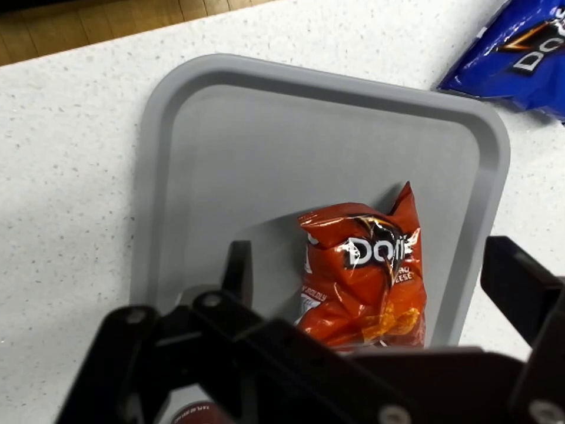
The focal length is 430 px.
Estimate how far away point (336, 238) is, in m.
0.310
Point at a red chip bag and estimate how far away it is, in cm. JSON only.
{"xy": [362, 289], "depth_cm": 31.3}
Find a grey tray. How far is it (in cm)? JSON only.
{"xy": [276, 140], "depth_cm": 33.0}
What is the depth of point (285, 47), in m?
0.314
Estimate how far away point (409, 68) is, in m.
0.343
